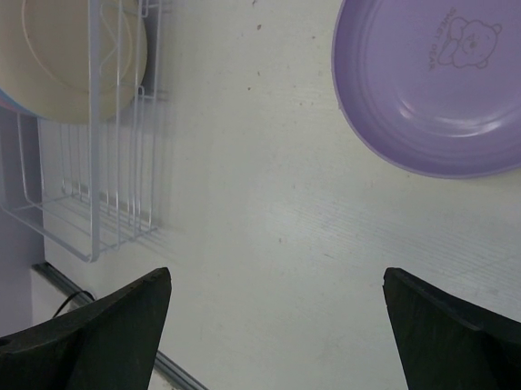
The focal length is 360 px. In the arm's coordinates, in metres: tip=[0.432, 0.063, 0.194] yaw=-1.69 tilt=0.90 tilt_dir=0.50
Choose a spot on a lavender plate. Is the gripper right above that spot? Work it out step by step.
Lavender plate: at (452, 88)
Spot straight below the gripper: (414, 218)
Gap right in the image ~ 0.028 m
Gap up in the image ~ 0.103 m
Image right, in the arm's axes = (cos(yaw), sin(yaw)) = (cos(-1.69), sin(-1.69)) = (-0.119, -0.993)
Image up, in the arm's axes = (-sin(yaw), cos(yaw)) = (0.993, -0.119)
Move = gap right * image right + gap up * image up = 0.028 * (-0.119, -0.993) + 0.103 * (0.993, -0.119) = (0.099, -0.040) m
Target = tip + move = (0.432, 0.063) + (0.099, -0.040) = (0.531, 0.023) m
Length of the move = sqrt(0.099**2 + (-0.040)**2) = 0.107 m
Lined up (within 0.02 m)? 0.107 >= 0.02, so no
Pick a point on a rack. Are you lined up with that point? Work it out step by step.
Rack: at (92, 205)
Spot straight below the gripper: (414, 218)
Gap right in the image ~ -0.337 m
Gap up in the image ~ 0.004 m
Image right, in the arm's axes = (cos(yaw), sin(yaw)) = (cos(-1.69), sin(-1.69)) = (-0.119, -0.993)
Image up, in the arm's axes = (-sin(yaw), cos(yaw)) = (0.993, -0.119)
Move = gap right * image right + gap up * image up = -0.337 * (-0.119, -0.993) + 0.004 * (0.993, -0.119) = (0.044, 0.334) m
Target = tip + move = (0.432, 0.063) + (0.044, 0.334) = (0.476, 0.397) m
Length of the move = sqrt(0.044**2 + 0.334**2) = 0.337 m
Lined up (within 0.02 m)? 0.337 >= 0.02, so no
